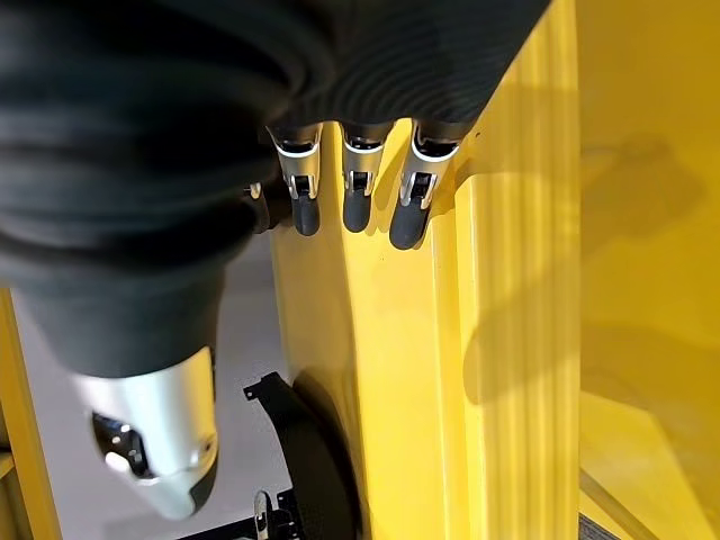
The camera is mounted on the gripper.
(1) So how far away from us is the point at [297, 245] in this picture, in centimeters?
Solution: 31.4 cm, roughly.
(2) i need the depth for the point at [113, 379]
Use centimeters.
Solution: Estimated at 6.2 cm.
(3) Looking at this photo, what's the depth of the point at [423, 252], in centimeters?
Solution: I'd say 14.1 cm.
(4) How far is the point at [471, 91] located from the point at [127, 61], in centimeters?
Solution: 6.3 cm or so.
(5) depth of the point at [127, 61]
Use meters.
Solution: 0.038 m.
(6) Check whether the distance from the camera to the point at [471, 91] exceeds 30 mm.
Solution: Yes
